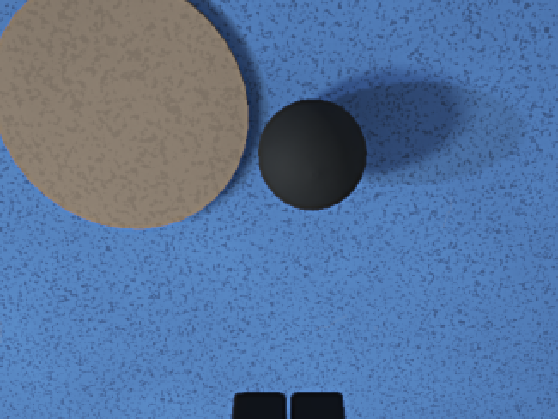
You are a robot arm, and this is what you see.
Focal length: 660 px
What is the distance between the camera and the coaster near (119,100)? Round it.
Around 26 centimeters.

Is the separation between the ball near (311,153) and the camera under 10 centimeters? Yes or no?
No.

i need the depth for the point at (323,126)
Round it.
Around 23 centimeters.

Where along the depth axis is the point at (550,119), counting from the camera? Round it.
Around 26 centimeters.

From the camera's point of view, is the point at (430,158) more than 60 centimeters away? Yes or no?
No.

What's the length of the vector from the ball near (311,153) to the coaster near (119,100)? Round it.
Around 8 centimeters.

